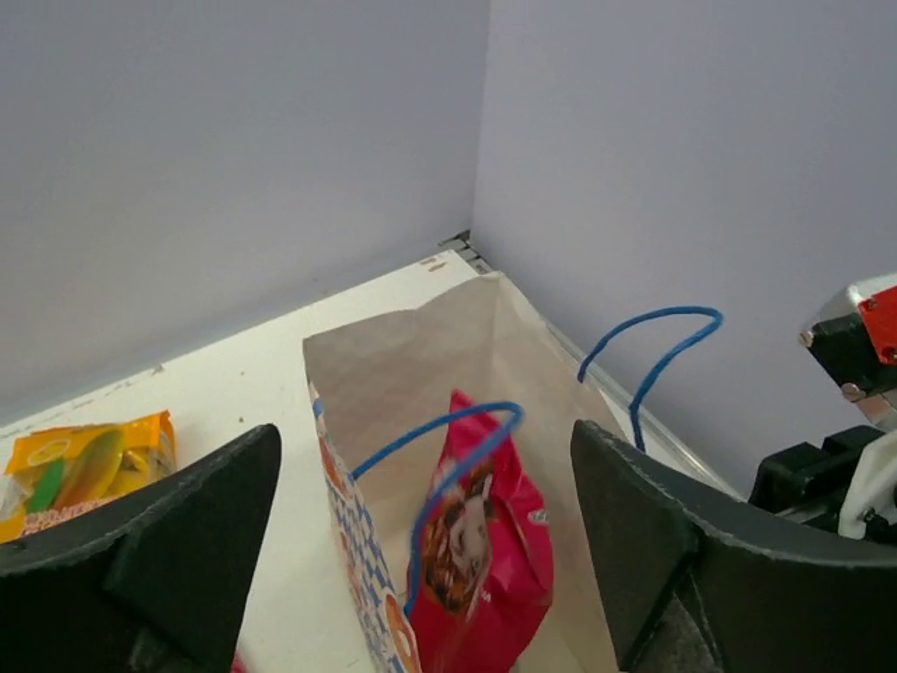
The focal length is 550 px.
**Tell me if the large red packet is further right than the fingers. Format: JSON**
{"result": true}

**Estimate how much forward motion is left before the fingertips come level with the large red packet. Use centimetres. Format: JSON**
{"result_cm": 3.9}

